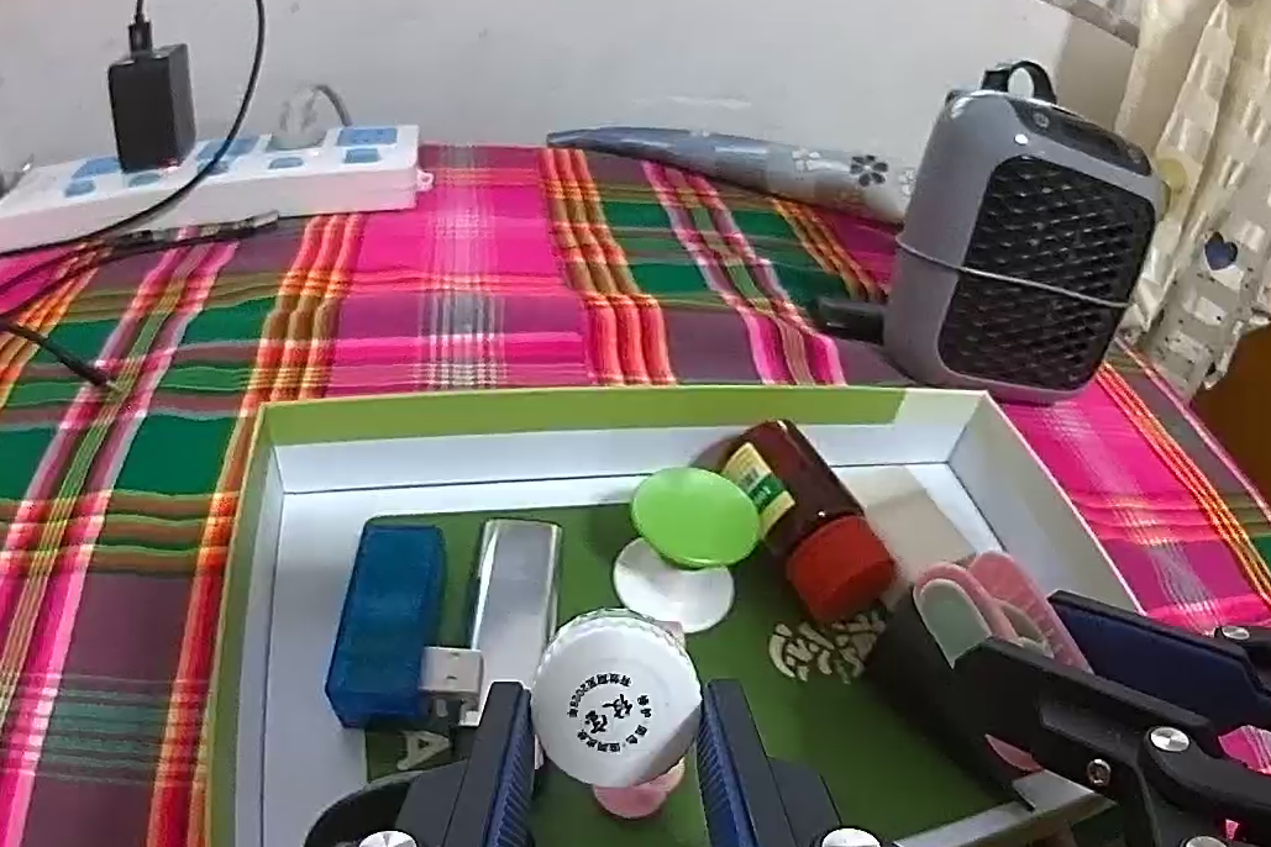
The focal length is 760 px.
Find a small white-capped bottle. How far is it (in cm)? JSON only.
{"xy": [613, 696], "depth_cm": 11.3}
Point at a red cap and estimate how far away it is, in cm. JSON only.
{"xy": [839, 568], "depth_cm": 19.2}
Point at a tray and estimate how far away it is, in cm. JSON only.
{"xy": [266, 535], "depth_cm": 18.7}
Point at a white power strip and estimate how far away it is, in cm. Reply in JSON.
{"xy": [214, 182], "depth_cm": 32.7}
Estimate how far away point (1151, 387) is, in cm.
36.9
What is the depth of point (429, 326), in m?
0.28
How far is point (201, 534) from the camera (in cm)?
20.1
